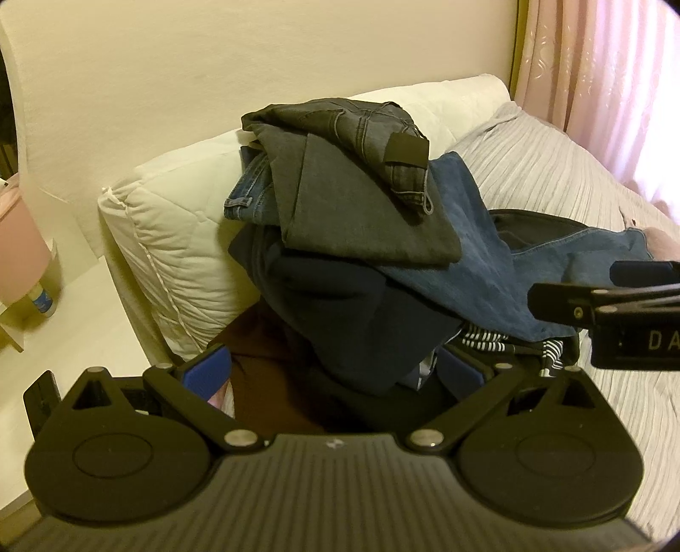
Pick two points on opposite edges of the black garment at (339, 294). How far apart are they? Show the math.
Actual size ≈ 10.0 cm
Edge pixels: (311, 343), (358, 262)
Apparent size = √((358 − 311)² + (343 − 262)²) = 94 px
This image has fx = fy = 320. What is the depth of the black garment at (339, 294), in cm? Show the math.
Distance from the camera = focal length × actual size / apparent size = 320 × 10.0 / 94 = 34.0 cm
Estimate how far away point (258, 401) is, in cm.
40.5
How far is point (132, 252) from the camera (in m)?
0.451
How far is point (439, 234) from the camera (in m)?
0.328
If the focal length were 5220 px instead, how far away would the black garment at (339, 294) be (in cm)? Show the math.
Distance from the camera = focal length × actual size / apparent size = 5220 × 10.0 / 94 = 555.3 cm
